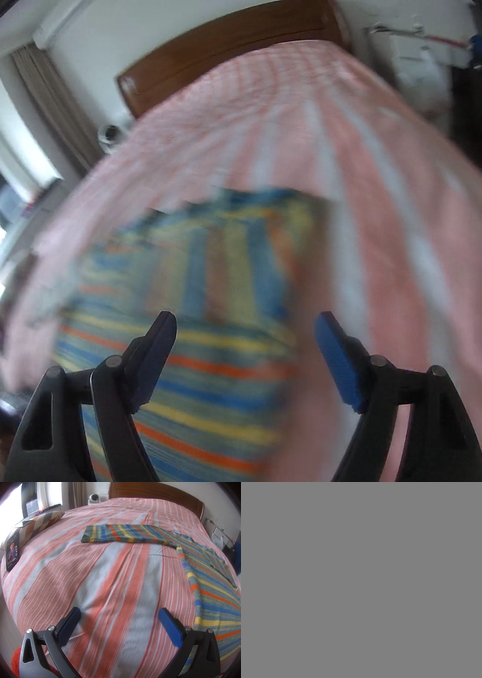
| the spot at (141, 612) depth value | 4 inches |
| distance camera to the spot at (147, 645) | 3 inches |
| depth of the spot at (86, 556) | 6 inches |
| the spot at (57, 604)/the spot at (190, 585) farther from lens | the spot at (190, 585) |
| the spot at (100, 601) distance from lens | 4 inches |
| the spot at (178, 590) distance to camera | 5 inches |
